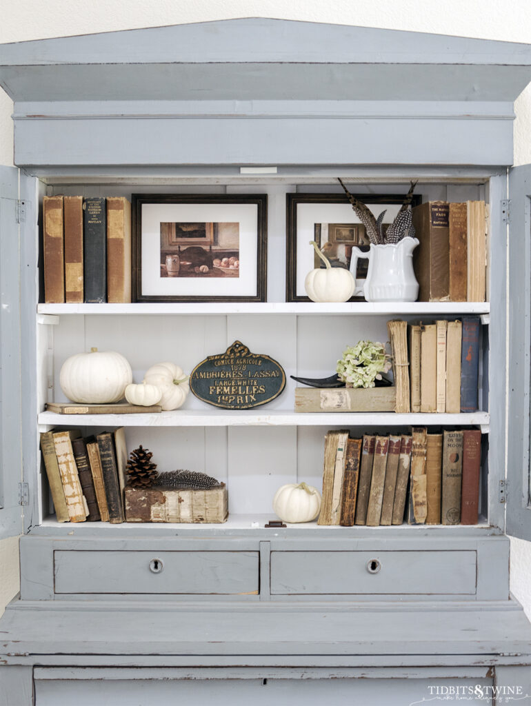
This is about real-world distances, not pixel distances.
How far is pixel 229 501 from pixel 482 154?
133cm

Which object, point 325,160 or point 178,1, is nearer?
point 325,160

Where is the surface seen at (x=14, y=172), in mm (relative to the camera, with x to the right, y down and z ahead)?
(-719, -520, 1586)

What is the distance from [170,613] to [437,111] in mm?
1582

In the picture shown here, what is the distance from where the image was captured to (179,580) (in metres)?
1.59

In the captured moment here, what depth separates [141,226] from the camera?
1842 millimetres

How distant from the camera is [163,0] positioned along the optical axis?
198cm

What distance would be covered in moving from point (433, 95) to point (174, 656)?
5.43ft

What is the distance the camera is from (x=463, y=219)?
1619mm

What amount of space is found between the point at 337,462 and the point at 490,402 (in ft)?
1.57

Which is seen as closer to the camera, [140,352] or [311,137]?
[311,137]

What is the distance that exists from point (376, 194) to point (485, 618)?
1.31m

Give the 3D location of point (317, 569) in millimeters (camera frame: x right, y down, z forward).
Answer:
(150, 623, 1587)

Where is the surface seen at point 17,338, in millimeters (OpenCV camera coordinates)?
(-716, -43, 1596)

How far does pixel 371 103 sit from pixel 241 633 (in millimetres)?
1482

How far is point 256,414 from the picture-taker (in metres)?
1.72

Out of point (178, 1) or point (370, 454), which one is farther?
point (178, 1)

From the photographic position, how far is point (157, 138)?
154 centimetres

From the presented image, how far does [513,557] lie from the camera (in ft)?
6.57

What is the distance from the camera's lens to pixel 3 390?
157 centimetres

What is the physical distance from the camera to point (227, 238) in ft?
6.03
